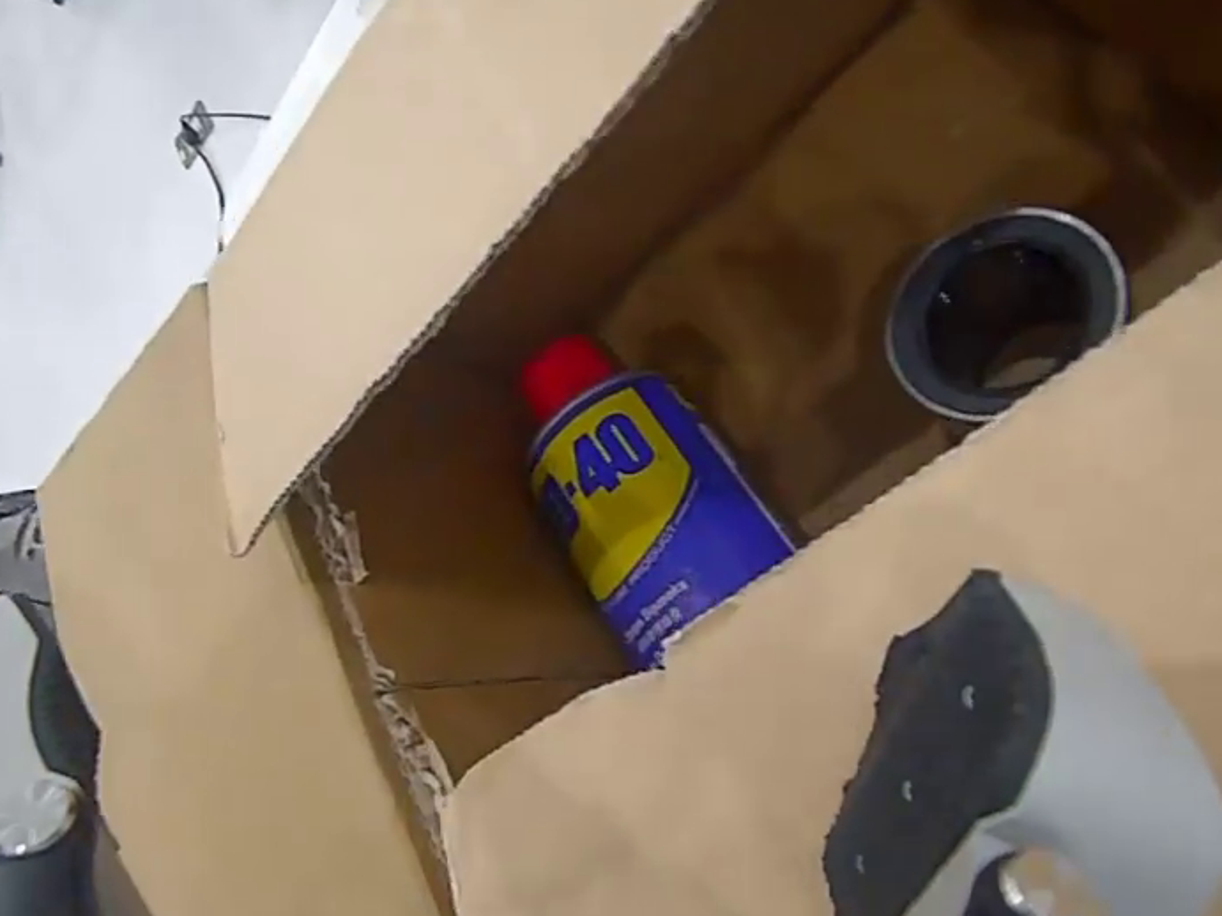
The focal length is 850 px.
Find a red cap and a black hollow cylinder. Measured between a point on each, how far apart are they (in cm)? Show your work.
Red cap: at (568, 375), depth ≈ 30.0 cm
Black hollow cylinder: at (1007, 306), depth ≈ 22.6 cm
Difference across the image ≈ 11.6 cm
Depth difference = 30.0 - 22.6 = 7.4 cm
Distance = sqrt(difference across the image^2 + depth difference^2) = sqrt(11.6^2 + 7.4^2) = 13.8 cm
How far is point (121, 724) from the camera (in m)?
0.276
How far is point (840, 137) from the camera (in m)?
0.289
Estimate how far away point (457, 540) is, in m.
0.258
